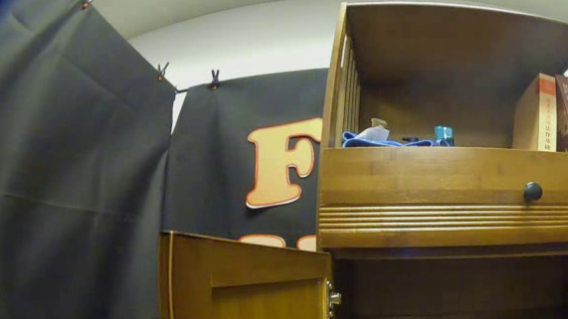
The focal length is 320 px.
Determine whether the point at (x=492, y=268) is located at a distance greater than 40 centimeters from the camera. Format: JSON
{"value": true}

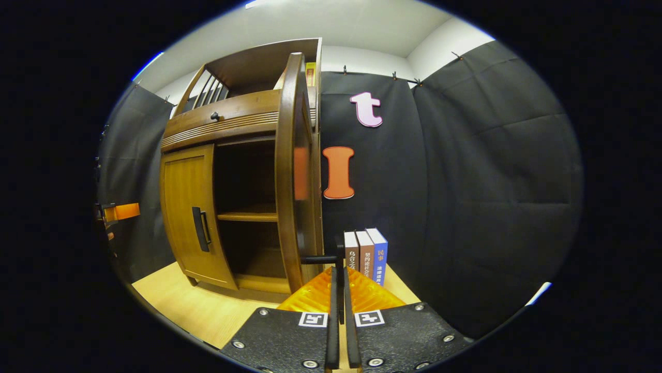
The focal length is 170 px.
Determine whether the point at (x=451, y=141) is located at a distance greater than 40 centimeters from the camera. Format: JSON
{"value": true}

